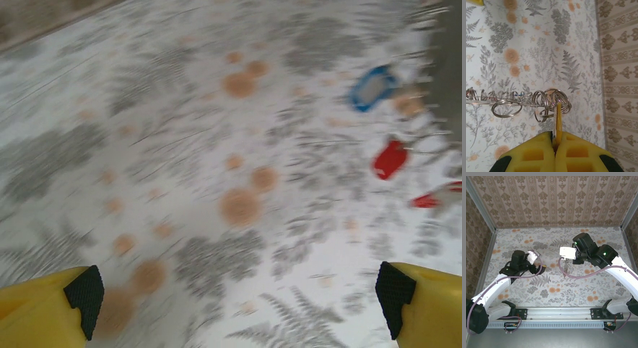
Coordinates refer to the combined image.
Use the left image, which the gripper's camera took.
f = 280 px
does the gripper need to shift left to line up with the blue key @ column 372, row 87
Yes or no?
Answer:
no
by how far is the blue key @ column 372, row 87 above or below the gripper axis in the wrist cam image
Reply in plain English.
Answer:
The up/down offset of the blue key @ column 372, row 87 from the tool axis, in the gripper's own frame, is 0.5 inches up.
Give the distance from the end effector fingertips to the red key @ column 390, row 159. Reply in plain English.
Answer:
The separation between the fingertips and the red key @ column 390, row 159 measures 11.5 inches.
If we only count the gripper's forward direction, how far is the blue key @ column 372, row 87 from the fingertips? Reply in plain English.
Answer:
Ignoring sideways offset, the blue key @ column 372, row 87 is ahead of the fingertips along the gripper's axis by 12.6 inches.
